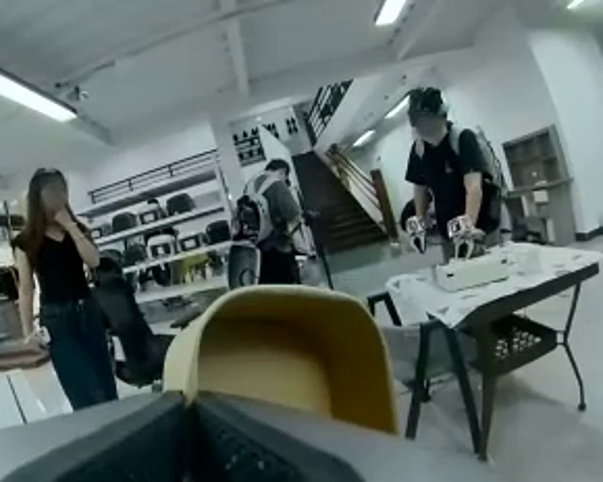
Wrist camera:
Depth comparison between the spot at pixel (x=208, y=283) and the spot at pixel (x=213, y=3): which is farther?
The spot at pixel (x=208, y=283).
For this image, determine the depth of the spot at pixel (x=117, y=3). A rough figure will do.
Around 1.6 metres.
The spot at pixel (x=1, y=73) is how far from the camera? A rough figure will do.
Around 1.2 metres.
how far away is the spot at pixel (x=352, y=34) from the camera in this shot
A rough figure will do.
Around 3.4 metres.
